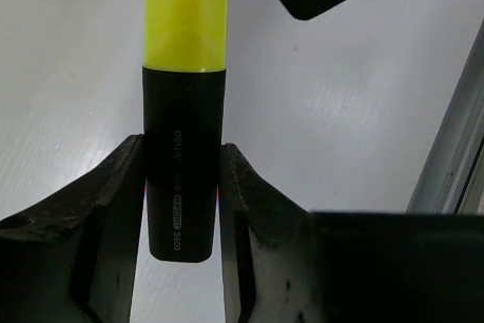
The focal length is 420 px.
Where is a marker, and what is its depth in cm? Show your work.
Location: (185, 22)
Edges: (143, 113), (221, 115)
Span in the image = √((221 − 143)² + (115 − 113)²) = 78 px
Actual span ≈ 2.6 cm
Distance = focal length × actual span / span in the image = 420 × 2.6 / 78 = 14.0 cm
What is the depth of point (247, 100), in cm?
31.3
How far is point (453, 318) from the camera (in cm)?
2.9
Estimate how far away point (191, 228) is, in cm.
14.8
